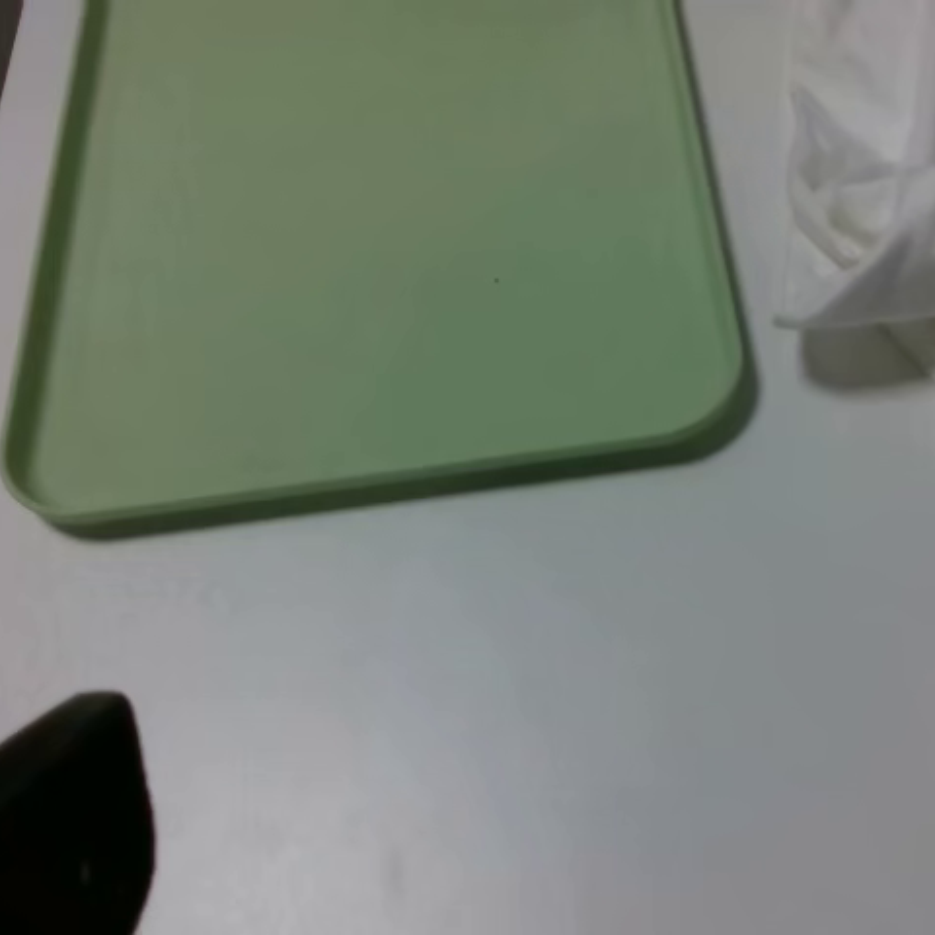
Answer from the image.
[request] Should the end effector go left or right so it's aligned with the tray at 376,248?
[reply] left
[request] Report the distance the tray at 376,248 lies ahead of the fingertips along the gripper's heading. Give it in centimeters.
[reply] 29.7cm
